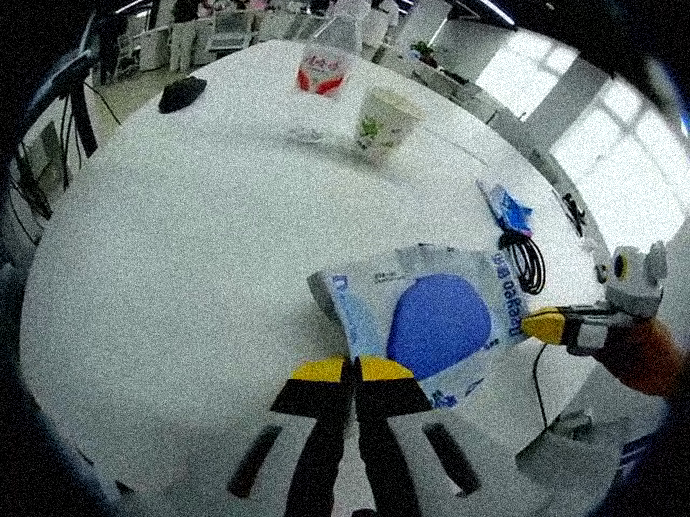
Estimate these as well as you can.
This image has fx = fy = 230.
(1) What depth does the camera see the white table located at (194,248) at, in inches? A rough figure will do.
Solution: 5 in.
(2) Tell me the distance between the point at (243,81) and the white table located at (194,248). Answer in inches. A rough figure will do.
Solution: 14 in.
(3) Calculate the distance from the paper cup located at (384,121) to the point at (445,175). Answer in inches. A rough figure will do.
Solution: 7 in.
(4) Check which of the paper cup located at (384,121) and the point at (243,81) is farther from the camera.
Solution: The point at (243,81).
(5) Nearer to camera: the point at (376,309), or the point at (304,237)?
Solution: The point at (376,309).
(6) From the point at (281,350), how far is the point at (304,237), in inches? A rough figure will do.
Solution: 3 in.
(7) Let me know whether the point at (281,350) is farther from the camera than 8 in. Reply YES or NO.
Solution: NO.
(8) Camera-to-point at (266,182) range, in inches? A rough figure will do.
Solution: 7 in.
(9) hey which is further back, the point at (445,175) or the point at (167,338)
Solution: The point at (445,175).
